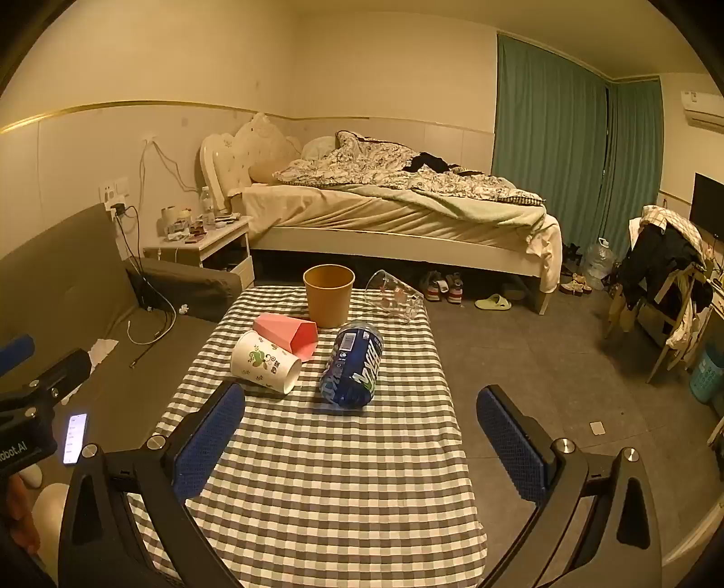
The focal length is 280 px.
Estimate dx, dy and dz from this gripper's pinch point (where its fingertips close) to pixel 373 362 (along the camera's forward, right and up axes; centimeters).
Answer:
(22.4, 1.3, -3.9)

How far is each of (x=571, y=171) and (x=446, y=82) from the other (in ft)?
5.495

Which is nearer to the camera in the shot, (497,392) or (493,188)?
(497,392)

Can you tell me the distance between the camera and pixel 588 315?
1.529m

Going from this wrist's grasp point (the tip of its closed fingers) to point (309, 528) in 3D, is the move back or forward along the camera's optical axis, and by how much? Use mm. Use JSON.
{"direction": "forward", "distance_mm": 78}

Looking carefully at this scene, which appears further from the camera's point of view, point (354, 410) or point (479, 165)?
point (479, 165)

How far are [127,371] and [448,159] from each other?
2.932 meters

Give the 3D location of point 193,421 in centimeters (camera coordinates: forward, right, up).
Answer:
(7.1, -5.3, -3.7)

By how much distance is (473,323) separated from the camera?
1416 mm

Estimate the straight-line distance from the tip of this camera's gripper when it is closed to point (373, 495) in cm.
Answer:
20.2

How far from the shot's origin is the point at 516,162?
7.663ft

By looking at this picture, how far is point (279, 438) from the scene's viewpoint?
0.983ft

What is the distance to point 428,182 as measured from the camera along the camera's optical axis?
4.630 feet

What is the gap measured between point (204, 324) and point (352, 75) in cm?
271.0

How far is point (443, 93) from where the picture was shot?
2095mm

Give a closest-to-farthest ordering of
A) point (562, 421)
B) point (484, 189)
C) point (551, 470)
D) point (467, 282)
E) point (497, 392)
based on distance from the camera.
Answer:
1. point (551, 470)
2. point (497, 392)
3. point (562, 421)
4. point (484, 189)
5. point (467, 282)

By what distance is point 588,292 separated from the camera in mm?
1797

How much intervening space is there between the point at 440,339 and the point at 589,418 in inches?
32.41

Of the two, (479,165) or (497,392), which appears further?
(479,165)

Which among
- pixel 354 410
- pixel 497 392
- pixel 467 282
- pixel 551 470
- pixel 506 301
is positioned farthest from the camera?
pixel 467 282

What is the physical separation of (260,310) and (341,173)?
3.815 ft

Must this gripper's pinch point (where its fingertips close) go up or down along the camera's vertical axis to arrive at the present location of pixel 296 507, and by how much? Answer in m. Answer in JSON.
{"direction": "down", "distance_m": 0.174}

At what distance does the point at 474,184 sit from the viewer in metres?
1.449

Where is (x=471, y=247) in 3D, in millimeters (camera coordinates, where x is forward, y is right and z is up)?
(1380, 579, 297)

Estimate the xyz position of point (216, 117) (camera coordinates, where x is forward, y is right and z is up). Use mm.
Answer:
(1300, -916, 1177)

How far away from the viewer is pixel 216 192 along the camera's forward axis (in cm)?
135.6

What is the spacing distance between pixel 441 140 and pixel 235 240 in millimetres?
2183
